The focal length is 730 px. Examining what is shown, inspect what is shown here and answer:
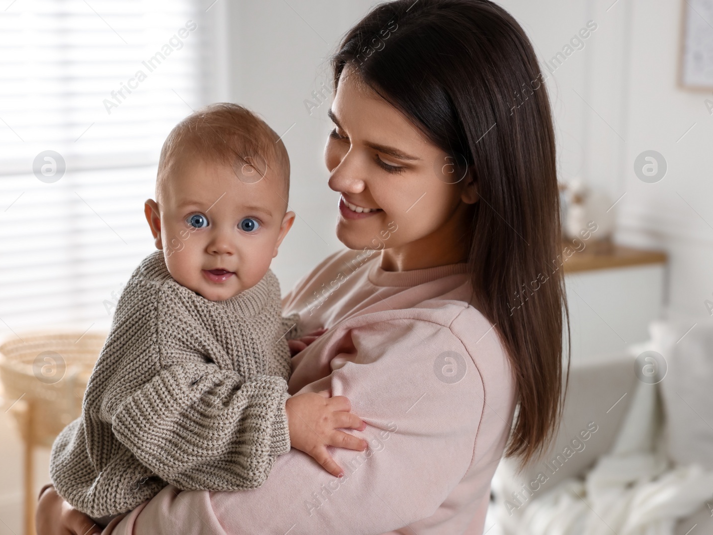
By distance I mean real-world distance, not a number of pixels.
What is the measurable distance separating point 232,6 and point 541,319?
2.71m

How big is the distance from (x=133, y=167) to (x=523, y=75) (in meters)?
2.60

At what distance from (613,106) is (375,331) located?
7.53 ft

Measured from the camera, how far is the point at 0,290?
309 cm

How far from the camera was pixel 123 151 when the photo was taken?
330 cm

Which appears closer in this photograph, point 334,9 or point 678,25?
point 678,25

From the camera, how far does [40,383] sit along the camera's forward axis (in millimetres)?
2444

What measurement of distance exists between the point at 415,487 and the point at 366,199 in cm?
42

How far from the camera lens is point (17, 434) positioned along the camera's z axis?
3148 millimetres

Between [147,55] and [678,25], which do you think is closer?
[678,25]

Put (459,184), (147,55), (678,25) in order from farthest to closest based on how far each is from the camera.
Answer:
(147,55)
(678,25)
(459,184)

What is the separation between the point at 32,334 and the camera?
9.19 ft

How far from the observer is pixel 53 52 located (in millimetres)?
3083

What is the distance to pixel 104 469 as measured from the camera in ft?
3.35

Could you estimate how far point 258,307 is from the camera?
110 cm

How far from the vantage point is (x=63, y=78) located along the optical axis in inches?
123

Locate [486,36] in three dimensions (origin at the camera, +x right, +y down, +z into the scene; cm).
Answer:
(18, -33, 103)

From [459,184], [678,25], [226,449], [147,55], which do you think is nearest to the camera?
[226,449]

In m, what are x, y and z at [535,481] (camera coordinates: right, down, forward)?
(0.54, 0.65, 2.23)

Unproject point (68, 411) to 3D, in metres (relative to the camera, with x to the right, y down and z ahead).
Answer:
(-0.97, 0.49, 2.46)

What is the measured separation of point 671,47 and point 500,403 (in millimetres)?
2199

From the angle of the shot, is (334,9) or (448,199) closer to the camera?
(448,199)

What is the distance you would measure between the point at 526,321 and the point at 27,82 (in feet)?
8.90
